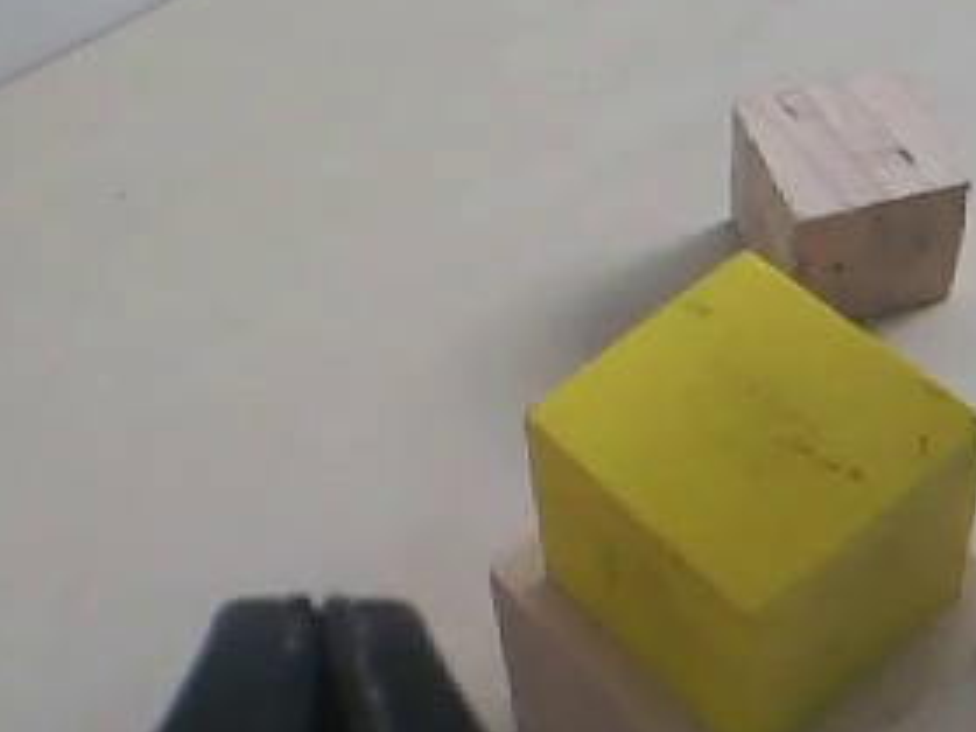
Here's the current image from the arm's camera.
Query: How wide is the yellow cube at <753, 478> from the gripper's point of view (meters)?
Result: About 0.081 m, judging by the image.
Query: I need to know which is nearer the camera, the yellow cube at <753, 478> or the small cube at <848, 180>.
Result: The yellow cube is in front.
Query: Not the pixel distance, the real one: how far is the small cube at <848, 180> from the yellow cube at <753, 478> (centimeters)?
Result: roughly 18.5 cm
